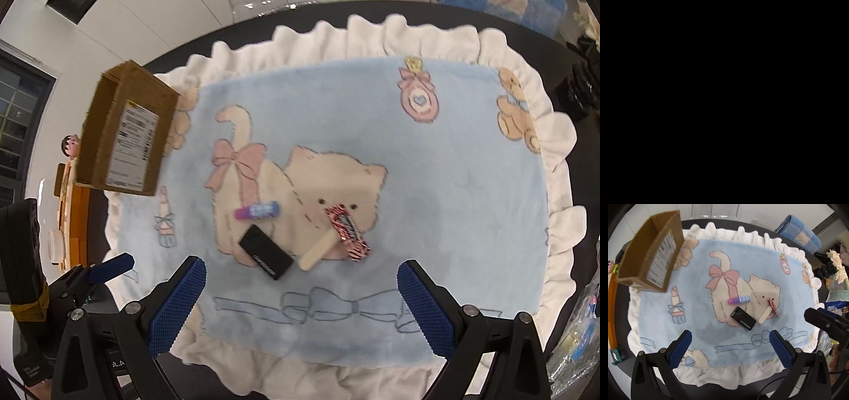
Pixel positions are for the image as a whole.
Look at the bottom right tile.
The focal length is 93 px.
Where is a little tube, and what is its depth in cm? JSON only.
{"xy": [739, 299], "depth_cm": 23.1}
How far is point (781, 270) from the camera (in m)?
0.296
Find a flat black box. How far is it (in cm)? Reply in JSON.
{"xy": [743, 318], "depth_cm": 23.5}
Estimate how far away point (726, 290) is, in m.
0.245
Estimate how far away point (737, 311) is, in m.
0.237
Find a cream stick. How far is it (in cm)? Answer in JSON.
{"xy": [764, 315], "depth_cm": 24.8}
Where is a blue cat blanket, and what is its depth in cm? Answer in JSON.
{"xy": [657, 312], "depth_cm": 19.4}
